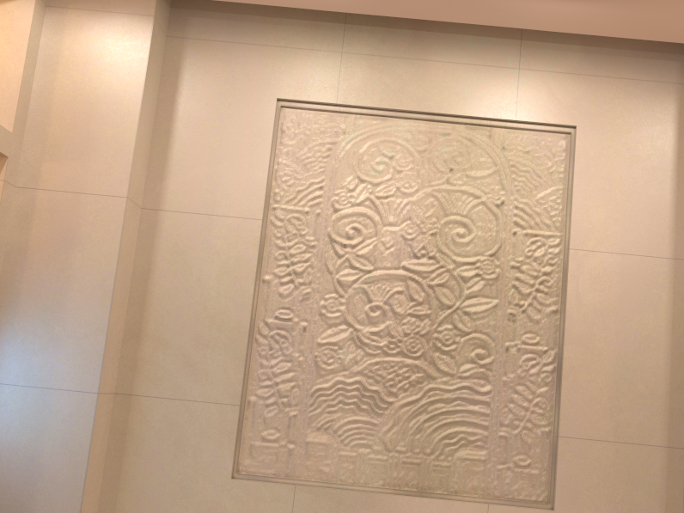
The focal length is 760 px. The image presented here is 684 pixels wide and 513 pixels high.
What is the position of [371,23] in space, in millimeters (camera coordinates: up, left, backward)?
(843, -108, -2781)

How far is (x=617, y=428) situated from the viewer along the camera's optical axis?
2.50 meters

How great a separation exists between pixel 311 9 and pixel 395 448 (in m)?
1.59

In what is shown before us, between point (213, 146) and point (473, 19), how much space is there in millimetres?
997

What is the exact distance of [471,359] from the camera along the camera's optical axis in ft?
8.48

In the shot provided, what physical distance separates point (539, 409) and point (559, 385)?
11 centimetres

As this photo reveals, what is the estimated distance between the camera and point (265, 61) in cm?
277

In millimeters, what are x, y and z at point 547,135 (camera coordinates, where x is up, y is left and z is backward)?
(434, -737, -2710)

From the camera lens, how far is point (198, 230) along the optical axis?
2.67m

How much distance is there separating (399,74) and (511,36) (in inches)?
17.1

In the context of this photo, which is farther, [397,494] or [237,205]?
[237,205]

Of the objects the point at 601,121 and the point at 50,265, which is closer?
the point at 50,265

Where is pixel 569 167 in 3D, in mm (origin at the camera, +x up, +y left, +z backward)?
(313, -805, -2675)

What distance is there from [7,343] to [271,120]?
1.14 m

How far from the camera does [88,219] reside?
99.8 inches

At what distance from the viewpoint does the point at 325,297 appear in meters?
2.64

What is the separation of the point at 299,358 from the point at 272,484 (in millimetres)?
422

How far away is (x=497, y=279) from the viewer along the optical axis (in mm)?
2624

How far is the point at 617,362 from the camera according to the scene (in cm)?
254

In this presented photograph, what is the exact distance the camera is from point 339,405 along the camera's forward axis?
257cm
